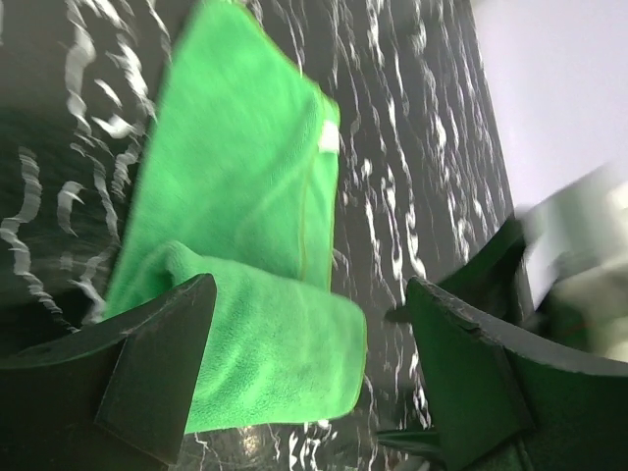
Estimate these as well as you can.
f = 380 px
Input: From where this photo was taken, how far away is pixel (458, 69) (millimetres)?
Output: 632
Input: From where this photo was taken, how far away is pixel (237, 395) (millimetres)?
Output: 200
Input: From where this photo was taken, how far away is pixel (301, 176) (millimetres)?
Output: 319
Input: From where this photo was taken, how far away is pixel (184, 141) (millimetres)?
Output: 246
